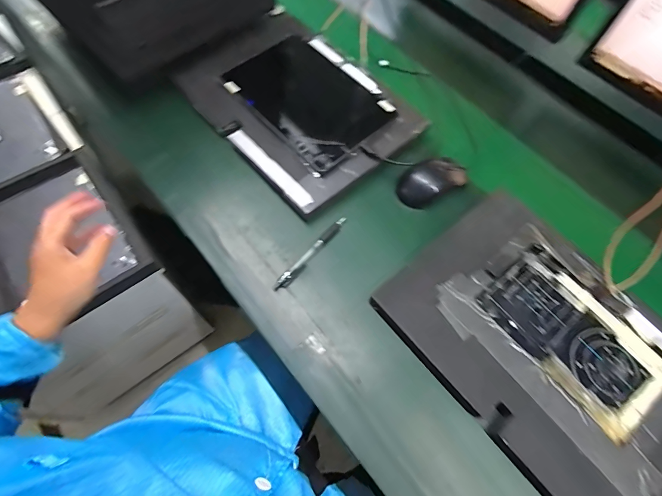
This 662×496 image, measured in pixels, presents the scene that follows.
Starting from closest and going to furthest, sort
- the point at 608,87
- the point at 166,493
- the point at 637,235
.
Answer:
the point at 166,493, the point at 637,235, the point at 608,87

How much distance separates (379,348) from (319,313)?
0.284ft

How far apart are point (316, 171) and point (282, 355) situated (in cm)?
25.6

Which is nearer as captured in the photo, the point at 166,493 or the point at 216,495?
the point at 166,493

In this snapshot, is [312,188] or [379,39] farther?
[379,39]

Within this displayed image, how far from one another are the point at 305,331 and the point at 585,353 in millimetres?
336

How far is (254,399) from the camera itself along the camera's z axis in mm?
563

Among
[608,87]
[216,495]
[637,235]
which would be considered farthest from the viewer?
[608,87]

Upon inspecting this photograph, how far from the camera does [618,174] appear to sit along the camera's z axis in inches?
25.58

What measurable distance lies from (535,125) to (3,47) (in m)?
1.102

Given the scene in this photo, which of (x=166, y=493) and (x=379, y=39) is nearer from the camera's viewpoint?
(x=166, y=493)

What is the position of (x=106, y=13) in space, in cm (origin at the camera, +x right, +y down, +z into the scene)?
(-28.3, -29.6, 45.7)

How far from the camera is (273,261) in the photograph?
49.4cm

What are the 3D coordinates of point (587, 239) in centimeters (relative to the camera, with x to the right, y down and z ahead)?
(37.4, -1.3, 52.9)

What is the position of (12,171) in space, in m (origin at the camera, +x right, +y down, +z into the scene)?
(-0.545, -0.130, 0.620)

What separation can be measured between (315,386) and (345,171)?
0.962 feet

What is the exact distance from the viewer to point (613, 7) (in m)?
0.559

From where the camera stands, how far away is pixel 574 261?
484 millimetres

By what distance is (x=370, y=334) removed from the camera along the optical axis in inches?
17.96

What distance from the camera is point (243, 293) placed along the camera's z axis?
1.557 ft

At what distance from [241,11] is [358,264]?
0.451 meters

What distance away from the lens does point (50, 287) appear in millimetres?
389

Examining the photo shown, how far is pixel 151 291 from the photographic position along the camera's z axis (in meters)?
0.760
